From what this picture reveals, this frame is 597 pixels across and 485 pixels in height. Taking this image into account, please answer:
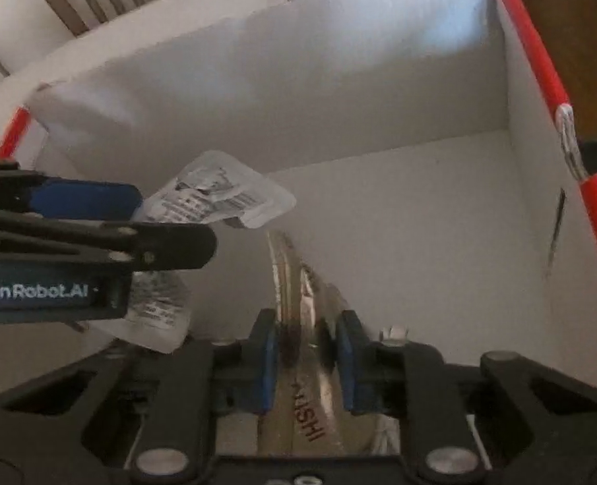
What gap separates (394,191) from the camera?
0.27 metres

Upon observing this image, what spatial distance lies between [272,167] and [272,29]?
10.0 centimetres

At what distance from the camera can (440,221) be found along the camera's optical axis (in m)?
0.25

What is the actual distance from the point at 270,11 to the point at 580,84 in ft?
4.31

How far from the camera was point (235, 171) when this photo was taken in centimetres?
24.3

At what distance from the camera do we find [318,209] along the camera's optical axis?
27.9cm

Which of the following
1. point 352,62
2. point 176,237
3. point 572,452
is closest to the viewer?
point 572,452

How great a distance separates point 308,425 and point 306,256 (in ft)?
0.50

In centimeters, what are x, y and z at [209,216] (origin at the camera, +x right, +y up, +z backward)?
(-4.1, 1.2, -22.3)

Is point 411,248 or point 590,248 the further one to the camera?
point 411,248

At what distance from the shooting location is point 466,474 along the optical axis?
55mm

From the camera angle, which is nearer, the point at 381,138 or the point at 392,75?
the point at 392,75

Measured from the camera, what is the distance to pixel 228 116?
0.876 ft

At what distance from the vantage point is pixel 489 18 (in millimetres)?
200

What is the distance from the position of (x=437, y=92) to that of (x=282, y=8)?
0.09 metres

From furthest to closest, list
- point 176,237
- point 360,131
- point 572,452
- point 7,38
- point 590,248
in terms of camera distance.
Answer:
1. point 7,38
2. point 360,131
3. point 176,237
4. point 590,248
5. point 572,452

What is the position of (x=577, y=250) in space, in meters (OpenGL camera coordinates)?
(0.090, -0.004, -0.142)

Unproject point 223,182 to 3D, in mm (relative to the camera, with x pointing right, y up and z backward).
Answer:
(-37, 29, -238)

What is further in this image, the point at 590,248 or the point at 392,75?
the point at 392,75

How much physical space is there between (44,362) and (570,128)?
0.28m

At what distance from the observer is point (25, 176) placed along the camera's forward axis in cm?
19.5

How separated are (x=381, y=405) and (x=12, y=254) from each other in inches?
3.87

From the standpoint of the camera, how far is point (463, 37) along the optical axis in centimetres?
21.3
